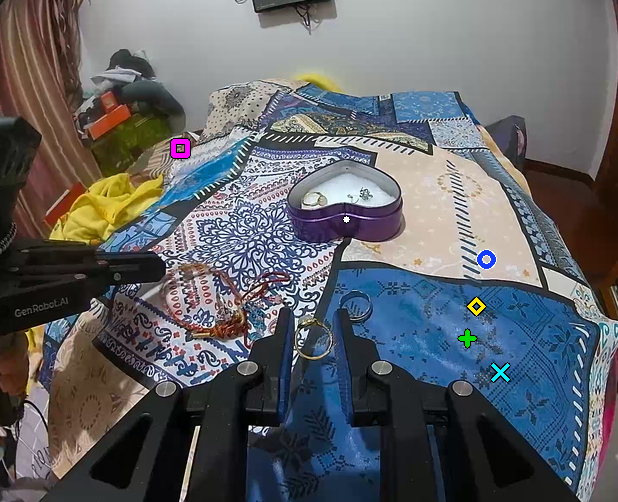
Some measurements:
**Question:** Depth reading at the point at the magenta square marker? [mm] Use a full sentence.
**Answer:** Along the camera's viewing axis, the point at the magenta square marker is 975 millimeters out.

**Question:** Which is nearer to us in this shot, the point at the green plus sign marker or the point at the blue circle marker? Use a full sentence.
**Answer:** Out of the point at the green plus sign marker and the point at the blue circle marker, closest to the camera is the point at the green plus sign marker.

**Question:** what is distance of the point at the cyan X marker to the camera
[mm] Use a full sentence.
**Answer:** From where the picture was taken, the point at the cyan X marker is about 106 millimeters away.

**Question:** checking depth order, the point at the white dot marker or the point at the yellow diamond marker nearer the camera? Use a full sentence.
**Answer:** Out of the point at the white dot marker and the point at the yellow diamond marker, closest to the camera is the point at the yellow diamond marker.

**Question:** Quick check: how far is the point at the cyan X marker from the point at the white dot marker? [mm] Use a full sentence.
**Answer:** Measured point to point, the point at the cyan X marker and the point at the white dot marker are 163 millimeters apart.

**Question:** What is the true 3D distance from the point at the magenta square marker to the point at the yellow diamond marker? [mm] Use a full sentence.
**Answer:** The point at the magenta square marker and the point at the yellow diamond marker are 1163 millimeters apart.

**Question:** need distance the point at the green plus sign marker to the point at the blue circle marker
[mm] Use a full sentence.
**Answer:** The point at the blue circle marker lies at a distance from the point at the green plus sign marker of about 81 millimeters.

